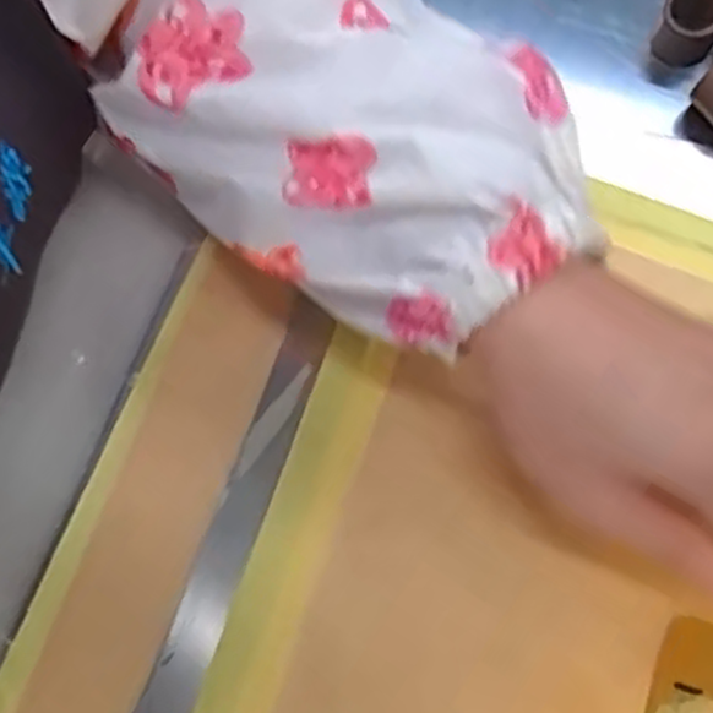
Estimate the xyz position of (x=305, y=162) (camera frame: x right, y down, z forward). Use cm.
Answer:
(-1.3, -5.2, 25.9)

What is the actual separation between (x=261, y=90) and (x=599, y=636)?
197mm

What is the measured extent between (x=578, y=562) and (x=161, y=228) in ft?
0.618

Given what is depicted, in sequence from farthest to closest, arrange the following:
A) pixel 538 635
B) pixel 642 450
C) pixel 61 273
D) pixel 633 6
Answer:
pixel 633 6 → pixel 61 273 → pixel 538 635 → pixel 642 450

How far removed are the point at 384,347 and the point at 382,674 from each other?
4.32 inches

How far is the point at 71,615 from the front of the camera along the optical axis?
0.975 ft

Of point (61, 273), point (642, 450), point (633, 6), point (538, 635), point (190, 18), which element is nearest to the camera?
point (642, 450)

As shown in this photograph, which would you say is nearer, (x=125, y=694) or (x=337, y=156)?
(x=337, y=156)

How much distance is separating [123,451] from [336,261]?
4.12 inches

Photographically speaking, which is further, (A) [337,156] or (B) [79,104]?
(B) [79,104]

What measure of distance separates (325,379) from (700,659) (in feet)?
0.508

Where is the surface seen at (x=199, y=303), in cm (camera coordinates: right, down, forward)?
(-5.4, -1.8, 33.3)

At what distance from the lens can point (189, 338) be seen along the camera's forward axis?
33.0 cm

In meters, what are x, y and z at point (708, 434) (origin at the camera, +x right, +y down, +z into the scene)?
(0.089, 0.020, 0.233)

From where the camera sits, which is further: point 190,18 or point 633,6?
point 633,6

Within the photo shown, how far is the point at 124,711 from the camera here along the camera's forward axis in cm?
28.8

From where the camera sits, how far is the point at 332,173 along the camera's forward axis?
10.06 inches

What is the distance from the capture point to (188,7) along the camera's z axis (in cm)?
27.0

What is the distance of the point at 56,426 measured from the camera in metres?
0.323

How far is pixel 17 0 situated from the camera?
248 millimetres

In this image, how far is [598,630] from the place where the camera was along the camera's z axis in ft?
0.984

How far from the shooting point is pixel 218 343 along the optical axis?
330 mm

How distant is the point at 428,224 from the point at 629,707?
168mm
